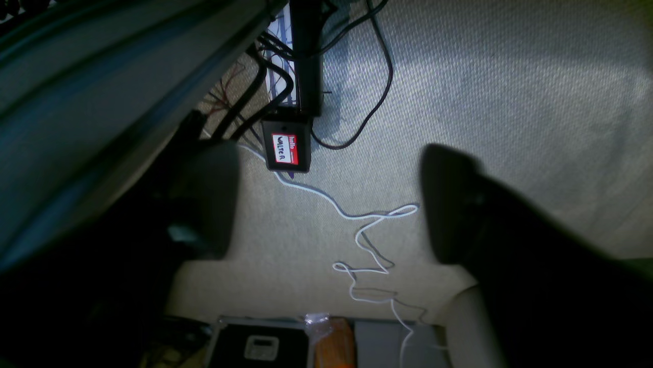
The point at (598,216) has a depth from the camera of 66 centimeters.
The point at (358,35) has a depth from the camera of 45 centimeters.
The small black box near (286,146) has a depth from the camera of 55 centimeters.
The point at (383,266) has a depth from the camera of 85 centimeters.
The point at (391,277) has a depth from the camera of 88 centimeters.
